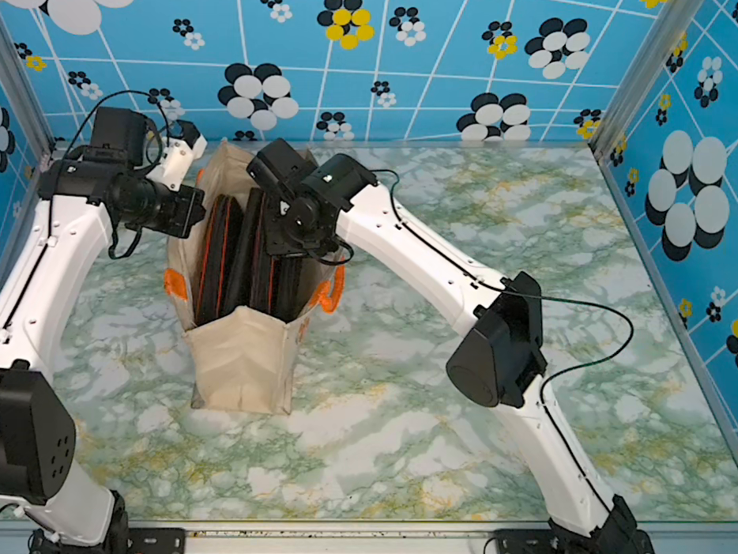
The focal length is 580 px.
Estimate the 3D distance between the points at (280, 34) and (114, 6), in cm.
29.7
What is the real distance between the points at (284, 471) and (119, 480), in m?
0.232
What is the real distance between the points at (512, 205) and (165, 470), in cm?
77.7
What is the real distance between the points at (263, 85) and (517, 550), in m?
0.866
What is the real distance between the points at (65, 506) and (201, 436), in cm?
31.2
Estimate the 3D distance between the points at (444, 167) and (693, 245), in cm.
44.6
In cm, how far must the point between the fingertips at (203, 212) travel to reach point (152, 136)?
18.3
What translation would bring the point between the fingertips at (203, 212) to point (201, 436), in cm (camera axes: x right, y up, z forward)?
-0.6, -32.9, 1.8
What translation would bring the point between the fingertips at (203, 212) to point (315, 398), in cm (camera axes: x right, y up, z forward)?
16.4, -28.7, 5.8
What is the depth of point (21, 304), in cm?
47.7
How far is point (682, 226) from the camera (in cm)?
101.6
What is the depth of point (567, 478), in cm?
62.4
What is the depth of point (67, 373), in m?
0.920
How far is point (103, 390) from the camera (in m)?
0.901
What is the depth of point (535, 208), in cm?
112.4
